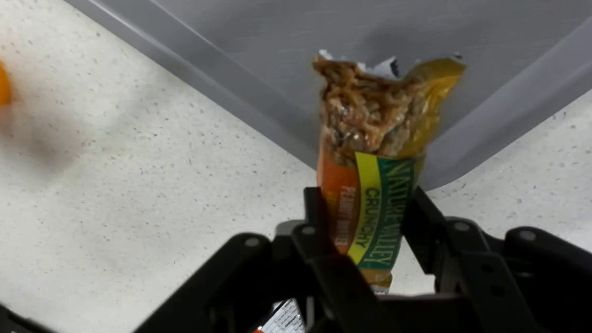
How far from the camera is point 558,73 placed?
17.7 centimetres

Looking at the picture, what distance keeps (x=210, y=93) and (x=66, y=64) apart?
9.8 cm

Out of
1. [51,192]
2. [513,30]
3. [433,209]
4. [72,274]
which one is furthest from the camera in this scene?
[72,274]

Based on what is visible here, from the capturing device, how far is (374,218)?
0.152 meters

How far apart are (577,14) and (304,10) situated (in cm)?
12.1

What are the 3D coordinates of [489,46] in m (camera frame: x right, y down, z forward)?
(0.092, -0.057, 0.183)

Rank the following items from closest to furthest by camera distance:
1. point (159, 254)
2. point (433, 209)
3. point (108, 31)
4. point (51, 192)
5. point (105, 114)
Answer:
point (433, 209), point (108, 31), point (105, 114), point (51, 192), point (159, 254)

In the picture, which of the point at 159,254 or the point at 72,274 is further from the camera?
the point at 72,274

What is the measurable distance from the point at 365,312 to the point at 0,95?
0.267 metres

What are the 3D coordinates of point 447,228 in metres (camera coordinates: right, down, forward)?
(0.049, 0.020, 0.123)

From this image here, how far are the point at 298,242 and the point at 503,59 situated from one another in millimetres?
142

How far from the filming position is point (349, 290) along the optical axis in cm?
8.8

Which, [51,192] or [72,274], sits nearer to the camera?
[51,192]

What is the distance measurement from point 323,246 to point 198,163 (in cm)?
16.6

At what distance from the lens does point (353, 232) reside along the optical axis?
156 millimetres

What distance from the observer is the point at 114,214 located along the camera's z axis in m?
0.311

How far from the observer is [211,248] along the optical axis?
31.8cm

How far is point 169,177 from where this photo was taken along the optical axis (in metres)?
0.274

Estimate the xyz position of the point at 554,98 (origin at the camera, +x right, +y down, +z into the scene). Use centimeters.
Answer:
(12.1, -3.2, 17.9)

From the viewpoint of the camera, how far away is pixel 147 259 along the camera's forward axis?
1.126 feet

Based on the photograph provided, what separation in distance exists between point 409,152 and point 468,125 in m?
0.089

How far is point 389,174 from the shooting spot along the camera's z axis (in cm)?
14.0

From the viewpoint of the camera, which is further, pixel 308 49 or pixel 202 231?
pixel 202 231
